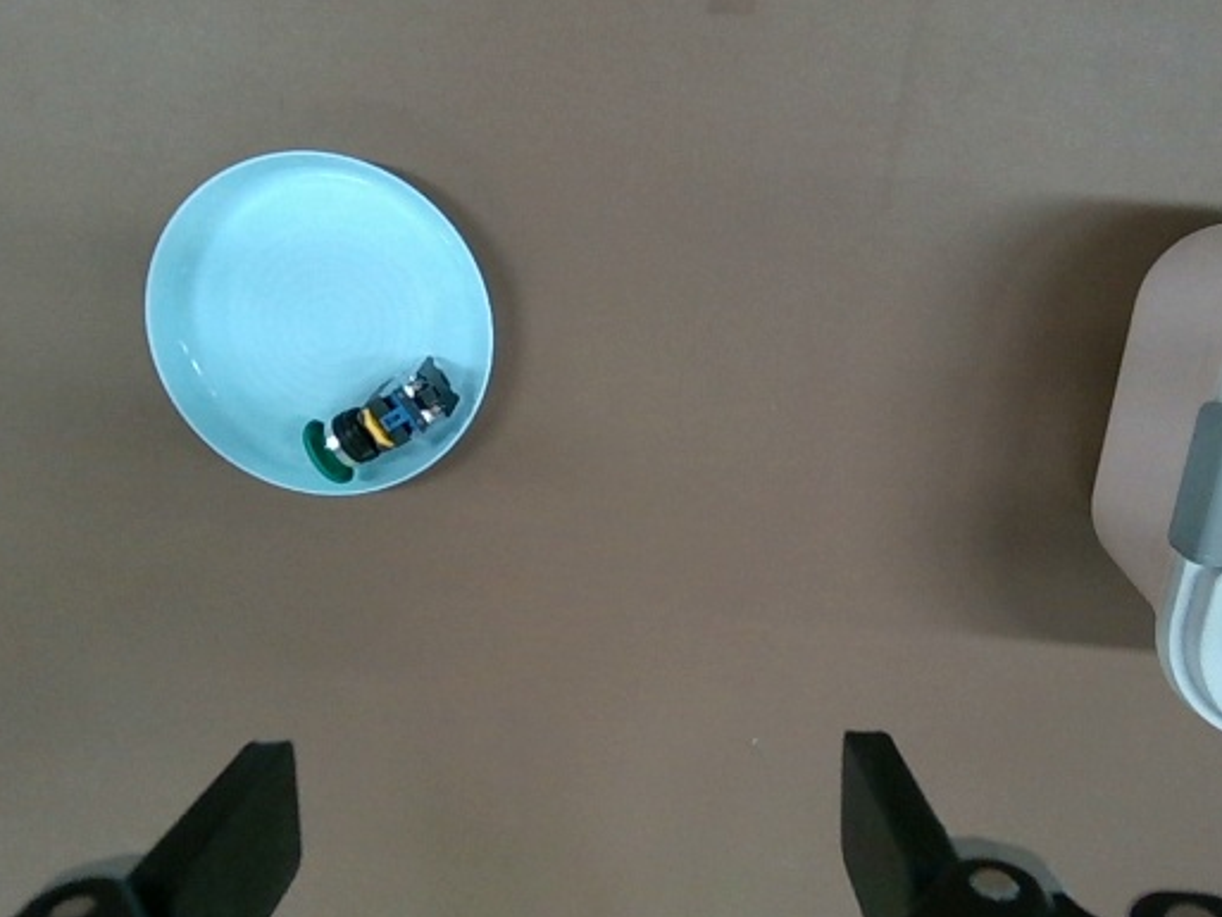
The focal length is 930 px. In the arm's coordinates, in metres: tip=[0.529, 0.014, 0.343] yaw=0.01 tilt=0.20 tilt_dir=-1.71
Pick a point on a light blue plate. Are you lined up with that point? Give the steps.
Light blue plate: at (310, 277)
Where the gripper would land: (633, 335)
Offset right in the picture ≈ -0.173 m
Offset up in the picture ≈ 0.035 m
Picture right, in the arm's axes = (cos(yaw), sin(yaw)) = (cos(0.01), sin(0.01)) = (1.000, 0.010)
Picture up, in the arm's axes = (-sin(yaw), cos(yaw)) = (-0.010, 1.000)
Move = offset right × picture right + offset up × picture up = -0.173 × (1.000, 0.010) + 0.035 × (-0.010, 1.000) = (-0.173, 0.033) m
New position = tip + move = (0.529, 0.014) + (-0.173, 0.033) = (0.356, 0.047) m
Length of the move = √((-0.173)² + 0.033²) = 0.176 m
Lined up (within 0.02 m)? 0.176 ≥ 0.02, so no
